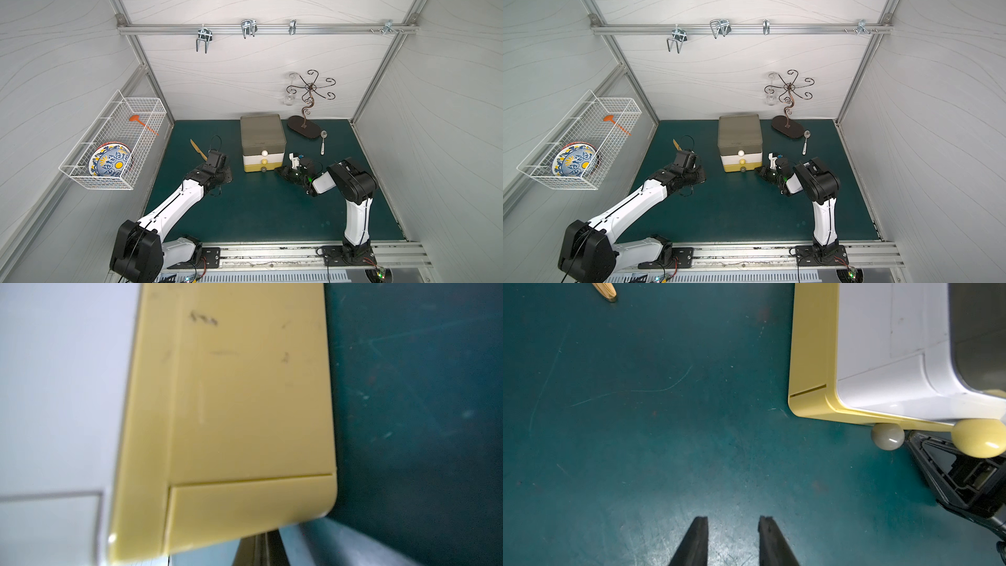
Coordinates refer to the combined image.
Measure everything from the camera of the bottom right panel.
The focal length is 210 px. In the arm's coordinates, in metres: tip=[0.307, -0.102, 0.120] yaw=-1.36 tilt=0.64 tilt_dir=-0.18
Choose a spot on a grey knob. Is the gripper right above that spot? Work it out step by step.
Grey knob: pixel (887, 437)
Spot straight below the gripper: (704, 484)
Error right in the image ≈ 0.183 m
Error up in the image ≈ 0.040 m
Image right, in the arm's axes = (cos(yaw), sin(yaw)) = (cos(-1.36), sin(-1.36)) = (0.209, -0.978)
Image up, in the arm's axes = (-sin(yaw), cos(yaw)) = (0.978, 0.209)
Move = error right * image right + error up * image up = 0.183 * (0.209, -0.978) + 0.040 * (0.978, 0.209) = (0.077, -0.171) m
Goal = tip + move = (0.307, -0.102) + (0.077, -0.171) = (0.384, -0.273) m
Length of the move = sqrt(0.077^2 + (-0.171)^2) = 0.188 m
Lined up (within 0.02 m)? 0.188 >= 0.02, so no
